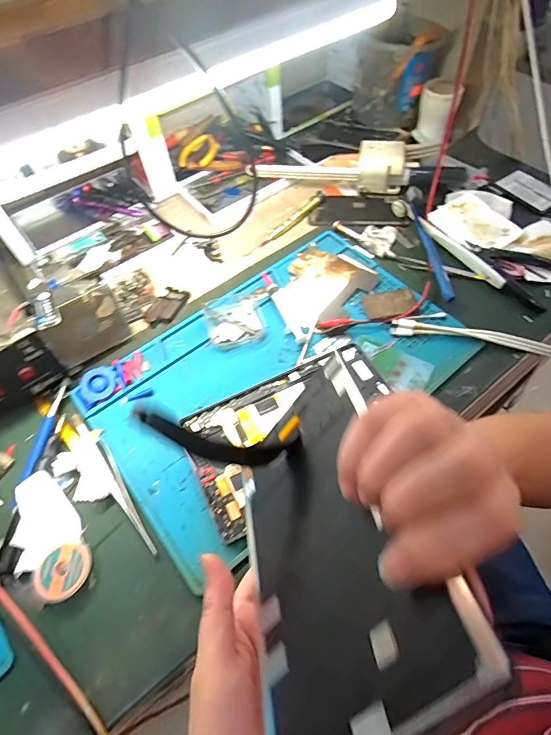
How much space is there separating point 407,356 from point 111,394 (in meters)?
0.32

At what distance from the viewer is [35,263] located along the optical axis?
545 mm

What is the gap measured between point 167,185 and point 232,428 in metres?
0.40

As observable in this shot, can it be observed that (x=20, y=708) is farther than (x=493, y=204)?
No

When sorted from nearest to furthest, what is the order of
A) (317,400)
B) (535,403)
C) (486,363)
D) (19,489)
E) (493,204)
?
(317,400) → (19,489) → (486,363) → (535,403) → (493,204)

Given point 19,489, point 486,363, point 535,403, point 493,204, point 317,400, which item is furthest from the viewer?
point 493,204

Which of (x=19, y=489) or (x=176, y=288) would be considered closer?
(x=19, y=489)

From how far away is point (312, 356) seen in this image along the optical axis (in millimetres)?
446

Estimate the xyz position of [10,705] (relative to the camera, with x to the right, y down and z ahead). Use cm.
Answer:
(-19.4, 24.8, 30.2)

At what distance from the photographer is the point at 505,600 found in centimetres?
50.1

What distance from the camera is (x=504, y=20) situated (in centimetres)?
47.9

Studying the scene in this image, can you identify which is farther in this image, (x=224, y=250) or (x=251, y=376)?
(x=224, y=250)

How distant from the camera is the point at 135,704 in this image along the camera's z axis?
0.993 feet

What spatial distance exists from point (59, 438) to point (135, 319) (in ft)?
0.53

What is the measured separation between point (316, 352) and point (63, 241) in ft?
1.29

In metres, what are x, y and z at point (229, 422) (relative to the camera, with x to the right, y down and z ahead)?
(-0.045, 0.054, 0.408)

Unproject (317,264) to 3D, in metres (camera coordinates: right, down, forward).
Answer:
(0.053, -0.130, 0.520)

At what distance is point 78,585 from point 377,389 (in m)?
0.32

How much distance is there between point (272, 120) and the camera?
647 mm

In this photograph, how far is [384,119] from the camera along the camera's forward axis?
66.8cm

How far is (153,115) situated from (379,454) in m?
0.54

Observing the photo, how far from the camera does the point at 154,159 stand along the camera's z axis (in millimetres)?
569

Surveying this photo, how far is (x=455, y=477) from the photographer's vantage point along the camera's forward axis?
14.8cm
